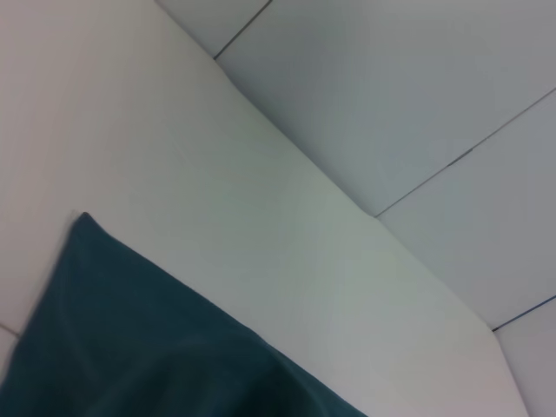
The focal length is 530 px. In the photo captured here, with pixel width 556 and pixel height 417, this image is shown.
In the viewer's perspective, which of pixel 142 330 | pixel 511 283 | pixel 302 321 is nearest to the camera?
pixel 142 330

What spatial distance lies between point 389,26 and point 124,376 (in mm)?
597

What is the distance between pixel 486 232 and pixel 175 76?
0.60 metres

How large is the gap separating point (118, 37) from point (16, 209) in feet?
1.09

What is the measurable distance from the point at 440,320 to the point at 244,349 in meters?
0.54

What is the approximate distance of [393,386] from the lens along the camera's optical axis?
60.5cm

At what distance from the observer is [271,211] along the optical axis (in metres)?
0.64

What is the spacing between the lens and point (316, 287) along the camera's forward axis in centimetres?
61.0

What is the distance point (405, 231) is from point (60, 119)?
66.4 cm

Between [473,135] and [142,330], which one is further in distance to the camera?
[473,135]

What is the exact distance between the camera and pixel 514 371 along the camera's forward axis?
3.260 ft

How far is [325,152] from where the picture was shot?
2.840ft

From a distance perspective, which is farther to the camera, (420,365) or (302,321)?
(420,365)

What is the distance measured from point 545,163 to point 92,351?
0.77m

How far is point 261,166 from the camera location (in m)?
0.70

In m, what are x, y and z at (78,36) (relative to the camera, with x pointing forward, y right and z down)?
(0.547, -0.198, -0.180)

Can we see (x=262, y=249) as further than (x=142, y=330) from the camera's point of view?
Yes

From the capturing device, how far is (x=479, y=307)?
1.04 meters

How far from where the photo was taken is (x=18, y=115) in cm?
40.7

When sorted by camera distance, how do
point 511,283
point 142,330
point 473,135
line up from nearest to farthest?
point 142,330, point 473,135, point 511,283

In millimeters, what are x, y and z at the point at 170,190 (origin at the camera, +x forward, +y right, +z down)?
(502, -97, -20)

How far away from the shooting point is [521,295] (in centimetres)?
101.5

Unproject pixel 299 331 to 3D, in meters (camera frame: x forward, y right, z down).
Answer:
(0.522, 0.026, 0.118)
